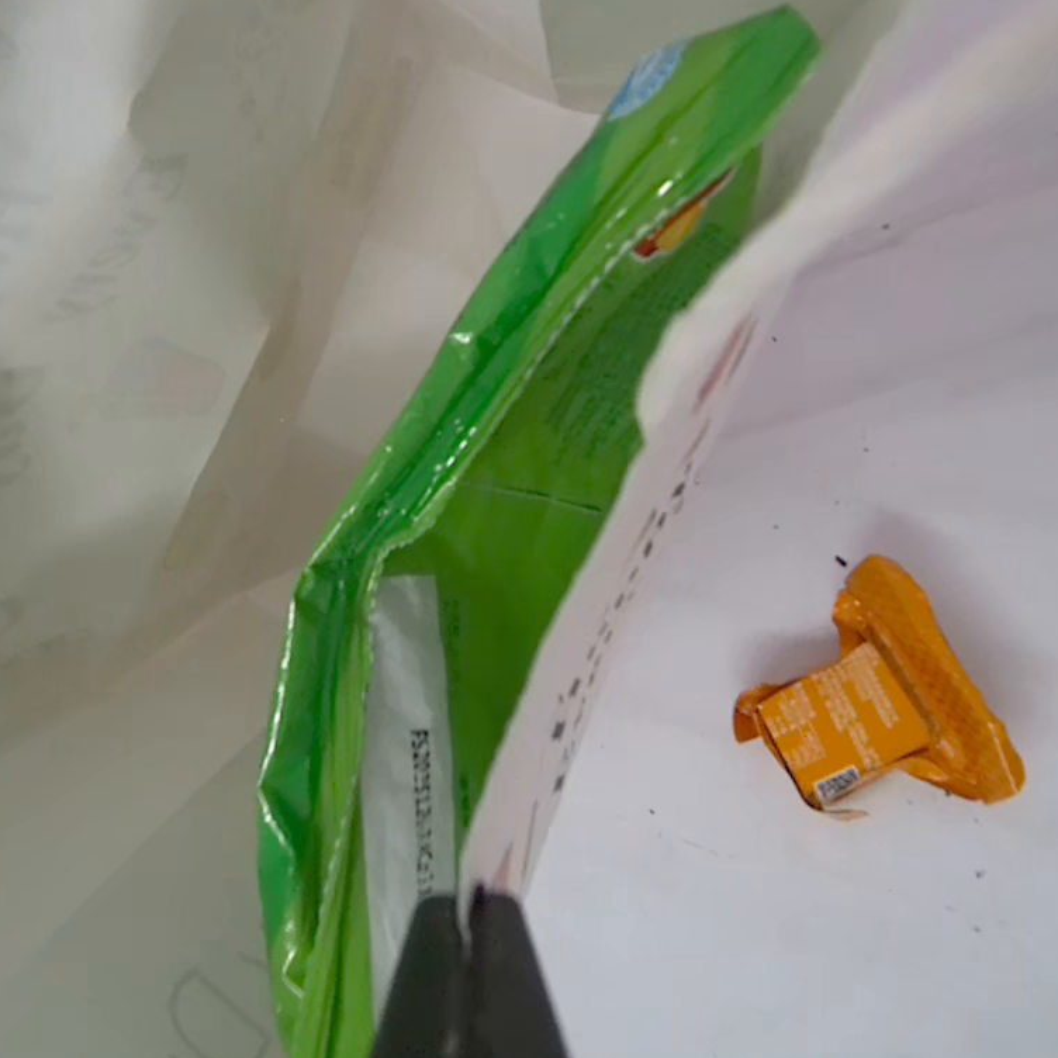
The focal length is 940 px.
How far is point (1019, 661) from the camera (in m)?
0.287
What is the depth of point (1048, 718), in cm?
27.9
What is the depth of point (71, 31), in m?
0.150
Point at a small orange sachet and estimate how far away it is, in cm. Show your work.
Position in the image: (881, 711)
Edge pixels: (823, 806), (955, 659)
Apparent span = sqrt((955 - 823)**2 + (806 - 659)**2) = 198 px
Actual span ~ 5.6 cm
Distance from the camera = focal length * actual span / apparent span = 940 * 5.6 / 198 = 26.6 cm
